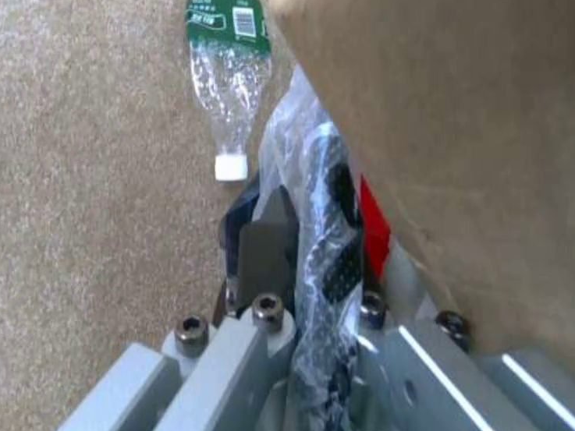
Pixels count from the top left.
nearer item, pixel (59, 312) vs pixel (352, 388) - Pixel (352, 388)
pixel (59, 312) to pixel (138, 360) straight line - 0.285 metres
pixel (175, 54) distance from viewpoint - 0.390 metres
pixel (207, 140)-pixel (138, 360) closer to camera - Pixel (138, 360)
